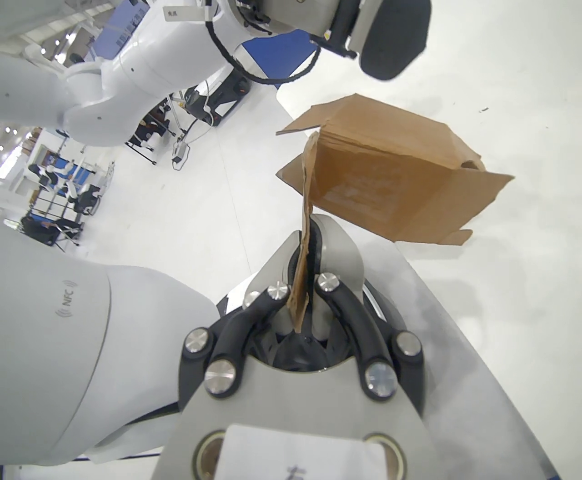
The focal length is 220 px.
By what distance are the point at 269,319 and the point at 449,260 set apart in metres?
0.25

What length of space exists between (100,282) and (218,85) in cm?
241.4

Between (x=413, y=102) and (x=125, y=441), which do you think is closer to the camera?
(x=125, y=441)

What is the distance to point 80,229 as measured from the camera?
14.104ft

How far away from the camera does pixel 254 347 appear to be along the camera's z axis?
2.84 inches

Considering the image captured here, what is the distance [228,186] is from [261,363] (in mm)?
1902

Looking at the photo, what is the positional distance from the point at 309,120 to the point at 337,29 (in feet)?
0.28

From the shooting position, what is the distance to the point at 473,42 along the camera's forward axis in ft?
1.08

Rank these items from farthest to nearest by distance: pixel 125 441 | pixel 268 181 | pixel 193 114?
pixel 193 114 → pixel 268 181 → pixel 125 441

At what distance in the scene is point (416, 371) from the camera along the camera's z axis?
0.06 m

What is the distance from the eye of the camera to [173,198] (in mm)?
2347

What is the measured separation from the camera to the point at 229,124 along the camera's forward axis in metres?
2.25

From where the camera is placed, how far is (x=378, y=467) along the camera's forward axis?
42 mm

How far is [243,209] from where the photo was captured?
1.61 meters

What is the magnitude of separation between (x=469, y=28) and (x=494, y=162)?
0.921 ft

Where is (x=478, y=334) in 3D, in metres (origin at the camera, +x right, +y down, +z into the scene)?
(0.183, 0.107, 0.212)

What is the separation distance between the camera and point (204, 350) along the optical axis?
69 mm

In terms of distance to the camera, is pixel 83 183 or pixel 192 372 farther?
pixel 83 183

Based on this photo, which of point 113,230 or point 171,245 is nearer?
point 171,245

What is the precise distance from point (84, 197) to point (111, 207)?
1280mm

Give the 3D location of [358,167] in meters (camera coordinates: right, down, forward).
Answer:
(0.035, -0.034, 0.122)

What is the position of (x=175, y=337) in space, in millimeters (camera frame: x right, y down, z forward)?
(-153, 136, 266)

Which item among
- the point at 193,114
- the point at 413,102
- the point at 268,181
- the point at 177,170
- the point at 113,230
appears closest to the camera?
the point at 413,102
